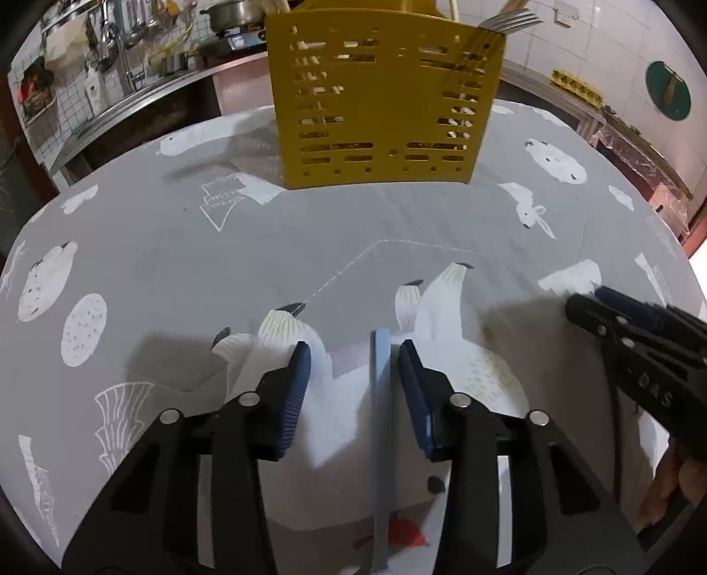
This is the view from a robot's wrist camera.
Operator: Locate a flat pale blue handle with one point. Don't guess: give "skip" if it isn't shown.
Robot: column 381, row 398
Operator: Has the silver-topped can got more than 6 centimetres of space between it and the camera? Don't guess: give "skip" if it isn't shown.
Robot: skip
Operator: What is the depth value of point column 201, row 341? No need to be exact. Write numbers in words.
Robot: Thirteen centimetres.
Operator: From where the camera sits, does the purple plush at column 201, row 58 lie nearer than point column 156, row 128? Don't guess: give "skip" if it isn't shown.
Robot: skip
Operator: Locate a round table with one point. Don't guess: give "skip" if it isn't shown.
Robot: column 185, row 247
